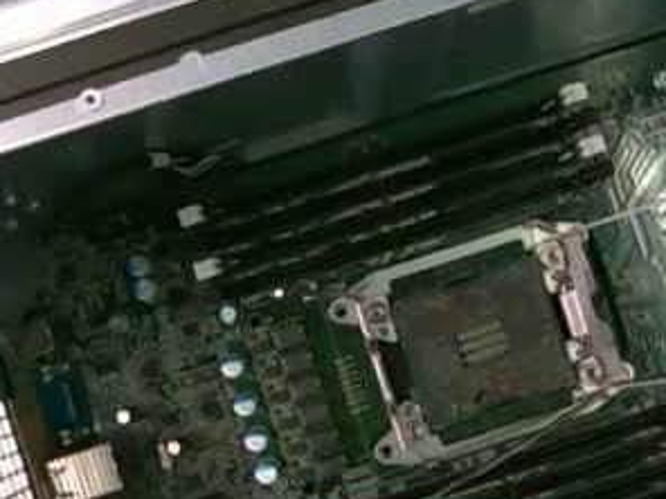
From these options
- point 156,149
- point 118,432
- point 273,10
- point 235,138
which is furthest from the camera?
point 118,432

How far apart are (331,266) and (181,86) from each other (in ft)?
0.503

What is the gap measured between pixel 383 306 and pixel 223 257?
0.062 m

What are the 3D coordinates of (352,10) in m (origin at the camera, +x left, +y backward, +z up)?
(-0.004, -0.193, 0.051)

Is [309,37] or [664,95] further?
[664,95]

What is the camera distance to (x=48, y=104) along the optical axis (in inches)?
7.66

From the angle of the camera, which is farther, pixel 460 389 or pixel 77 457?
pixel 460 389

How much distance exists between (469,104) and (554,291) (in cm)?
7.8

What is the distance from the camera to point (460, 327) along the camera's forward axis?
0.334 meters

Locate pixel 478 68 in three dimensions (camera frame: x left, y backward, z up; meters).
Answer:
(-0.051, -0.310, 0.063)

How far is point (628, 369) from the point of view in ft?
1.090

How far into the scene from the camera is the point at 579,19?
0.931 ft

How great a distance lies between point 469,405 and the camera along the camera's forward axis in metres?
0.332

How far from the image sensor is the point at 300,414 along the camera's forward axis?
33.5 cm

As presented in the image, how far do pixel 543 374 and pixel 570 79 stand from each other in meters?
0.113

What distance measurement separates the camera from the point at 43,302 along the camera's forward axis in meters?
0.342

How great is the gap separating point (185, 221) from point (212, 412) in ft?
0.239

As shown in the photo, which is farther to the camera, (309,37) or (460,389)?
(460,389)

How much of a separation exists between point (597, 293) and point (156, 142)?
16.8 centimetres

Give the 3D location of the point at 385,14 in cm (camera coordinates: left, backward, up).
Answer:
(-1.2, -19.3, 5.1)

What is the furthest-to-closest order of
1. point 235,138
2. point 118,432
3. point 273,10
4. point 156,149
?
point 118,432, point 235,138, point 156,149, point 273,10

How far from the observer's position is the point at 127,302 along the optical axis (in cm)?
34.3

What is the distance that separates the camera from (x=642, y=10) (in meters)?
0.294
